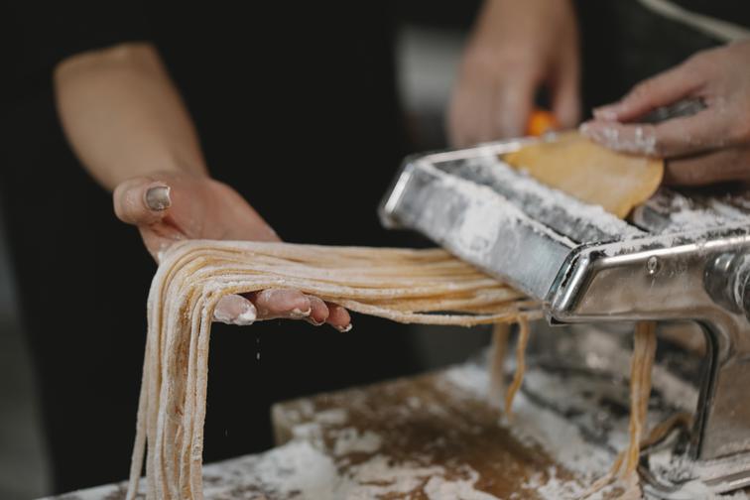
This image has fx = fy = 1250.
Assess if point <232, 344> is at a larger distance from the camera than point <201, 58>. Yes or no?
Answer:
no
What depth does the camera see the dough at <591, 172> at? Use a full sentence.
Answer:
The dough at <591, 172> lies at roughly 40.0 in from the camera.
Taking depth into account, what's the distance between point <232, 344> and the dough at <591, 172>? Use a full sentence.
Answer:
A string stretched from point <232, 344> to the dough at <591, 172> would measure 13.5 in.
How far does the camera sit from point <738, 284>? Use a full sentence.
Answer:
Point <738, 284> sits 36.2 in from the camera.
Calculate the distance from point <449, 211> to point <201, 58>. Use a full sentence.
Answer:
The 3D distance between point <449, 211> and point <201, 58> comes to 17.0 in.
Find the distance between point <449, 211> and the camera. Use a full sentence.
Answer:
Point <449, 211> sits 40.1 in from the camera.
